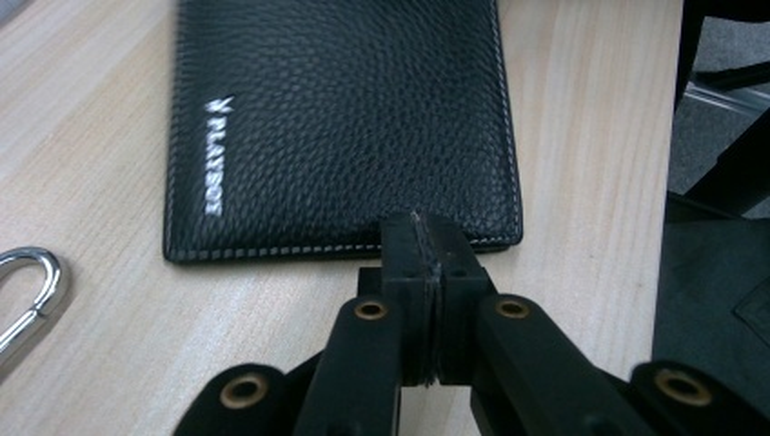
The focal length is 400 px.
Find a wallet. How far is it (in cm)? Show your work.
Pixel: (344, 129)
Edges: (171, 130), (511, 130)
Size in the image = 511 − 171 = 340 px
Actual size ≈ 10.3 cm
Distance from the camera = focal length × actual size ÷ size in the image = 400 × 10.3 ÷ 340 = 12.1 cm
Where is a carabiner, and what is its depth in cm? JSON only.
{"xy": [24, 257], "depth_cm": 10.3}
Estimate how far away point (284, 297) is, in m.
0.107
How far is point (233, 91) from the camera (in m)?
0.119
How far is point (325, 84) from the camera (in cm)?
12.3
